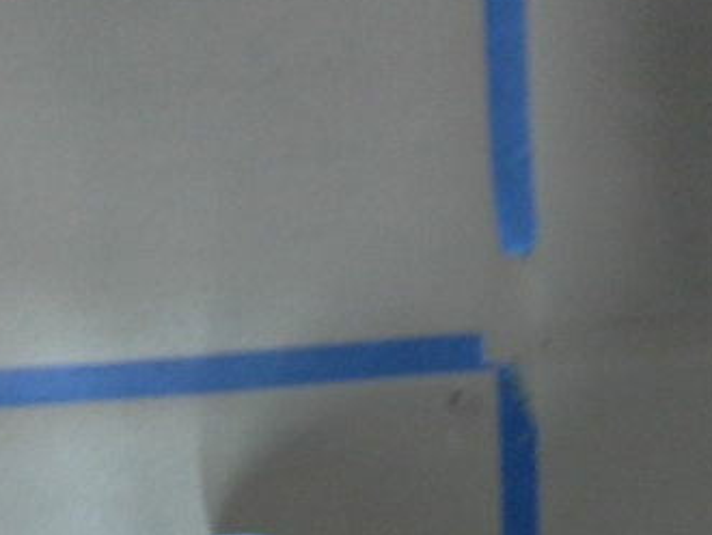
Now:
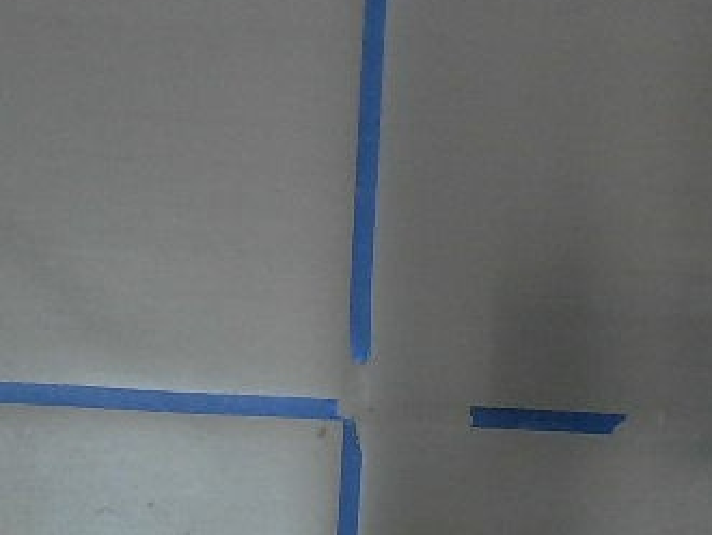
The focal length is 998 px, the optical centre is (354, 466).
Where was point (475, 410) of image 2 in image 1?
out of view
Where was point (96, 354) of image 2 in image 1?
[34, 309]
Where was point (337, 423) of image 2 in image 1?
[486, 378]
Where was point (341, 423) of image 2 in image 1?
[494, 377]
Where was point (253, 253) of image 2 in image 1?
[291, 76]
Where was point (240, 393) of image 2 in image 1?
[302, 345]
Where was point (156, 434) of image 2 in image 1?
[162, 439]
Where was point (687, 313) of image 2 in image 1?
out of view
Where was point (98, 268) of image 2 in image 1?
[11, 149]
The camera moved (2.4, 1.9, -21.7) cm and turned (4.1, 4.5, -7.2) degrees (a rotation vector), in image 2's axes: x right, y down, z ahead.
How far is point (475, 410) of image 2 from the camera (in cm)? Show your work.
Match in image 1: out of view, so can't triangulate
Estimated depth ≈ 47.5 cm
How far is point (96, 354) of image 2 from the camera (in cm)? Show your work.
Match in image 1: (34, 309)
Lens distortion: small
Without the rotation = (34, 309) rotated by (-4.1, -4.5, 7.2) degrees = (-32, 334)
Disparity in x = -32 - 96 = -128 px
Pixels from centre = -32 - 354 = -386 px
Depth = (focal length * move right - pixels from centre * move ahead) / disparity = (998 * 2.4 - (-386) * (-21.7)) / (-128) = (2395.2 - 8376.2) / (-128) = -5981 / (-128) = 46.7 cm
